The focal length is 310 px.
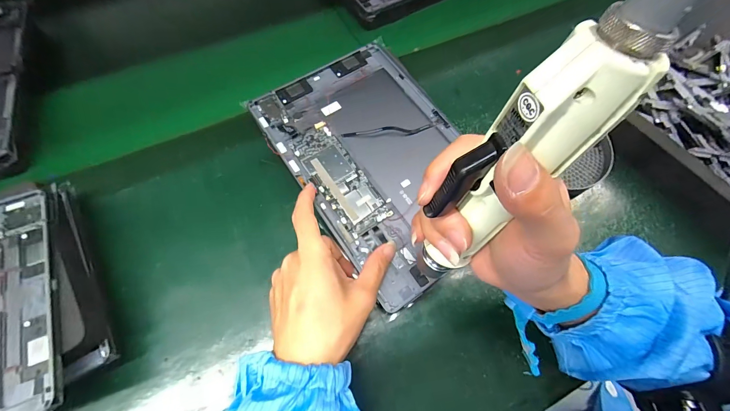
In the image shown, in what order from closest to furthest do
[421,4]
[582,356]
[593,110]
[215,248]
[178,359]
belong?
[593,110] < [582,356] < [178,359] < [215,248] < [421,4]

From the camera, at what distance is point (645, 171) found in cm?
32.9

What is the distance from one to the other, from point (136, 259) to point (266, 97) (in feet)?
0.66

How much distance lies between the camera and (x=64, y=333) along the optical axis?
22.1 centimetres

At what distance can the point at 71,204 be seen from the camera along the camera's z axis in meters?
0.28

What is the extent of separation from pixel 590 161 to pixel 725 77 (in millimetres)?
198

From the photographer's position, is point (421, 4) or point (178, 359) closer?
point (178, 359)

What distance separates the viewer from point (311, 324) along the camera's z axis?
8.40 inches

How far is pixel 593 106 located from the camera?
4.01 inches

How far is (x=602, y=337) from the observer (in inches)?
7.57

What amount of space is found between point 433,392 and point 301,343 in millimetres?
130

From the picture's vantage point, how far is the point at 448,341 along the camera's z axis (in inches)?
10.89

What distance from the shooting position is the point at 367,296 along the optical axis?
232 mm

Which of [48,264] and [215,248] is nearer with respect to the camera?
[48,264]

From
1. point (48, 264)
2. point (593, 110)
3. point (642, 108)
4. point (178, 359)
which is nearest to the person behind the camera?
point (593, 110)

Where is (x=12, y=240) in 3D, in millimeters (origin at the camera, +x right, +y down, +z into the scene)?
(-273, 27, 241)

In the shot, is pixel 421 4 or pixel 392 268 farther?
pixel 421 4

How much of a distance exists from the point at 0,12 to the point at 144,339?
0.48 meters

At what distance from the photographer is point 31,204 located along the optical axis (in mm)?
250

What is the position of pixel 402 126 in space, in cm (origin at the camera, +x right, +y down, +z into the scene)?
(3.8, -8.2, 32.4)

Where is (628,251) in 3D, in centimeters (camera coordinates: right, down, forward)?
(18.3, 3.2, 21.7)

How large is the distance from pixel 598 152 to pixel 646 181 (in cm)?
5.4

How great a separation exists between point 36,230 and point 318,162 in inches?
9.02
